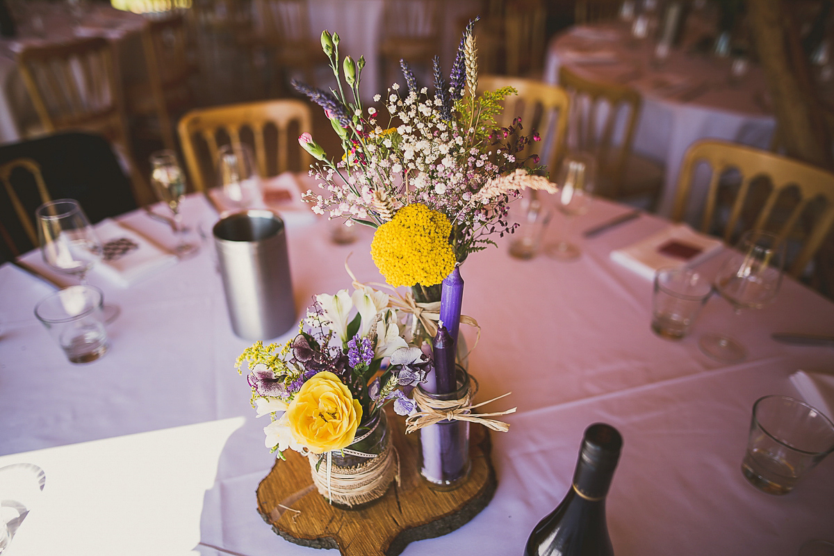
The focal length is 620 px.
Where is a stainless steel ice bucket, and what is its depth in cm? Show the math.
Position in the image: (256, 274)
Edge pixels: (244, 212), (266, 338)
Apparent span = √((266 − 244)² + (338 − 212)²) = 128 px
Actual span ≈ 16.9 cm
Distance from the camera = focal length × actual span / apparent span = 620 × 16.9 / 128 = 81.9 cm
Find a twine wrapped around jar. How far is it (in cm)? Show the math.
Position in the image: (357, 473)
Edge pixels: (316, 488), (397, 454)
Apparent span = √((397 − 316)² + (488 − 454)²) = 88 px
Actual span ≈ 8.7 cm
Distance from the camera = focal length × actual span / apparent span = 620 × 8.7 / 88 = 61.3 cm
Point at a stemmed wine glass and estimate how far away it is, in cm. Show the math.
Position in the image: (746, 287)
Edge pixels: (716, 358), (768, 232)
Apparent span = √((768 − 716)² + (358 − 232)²) = 136 px
Actual span ≈ 19.6 cm
Distance from the camera = focal length × actual span / apparent span = 620 × 19.6 / 136 = 89.4 cm
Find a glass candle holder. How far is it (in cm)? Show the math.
Position in the image: (445, 442)
Edge pixels: (440, 488), (459, 365)
Apparent span = √((459 − 440)² + (488 − 365)²) = 124 px
Actual span ≈ 12.7 cm
Distance from the camera = focal length × actual span / apparent span = 620 × 12.7 / 124 = 63.5 cm
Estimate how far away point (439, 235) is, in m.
0.53
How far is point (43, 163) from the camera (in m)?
1.22
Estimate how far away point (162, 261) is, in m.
1.00
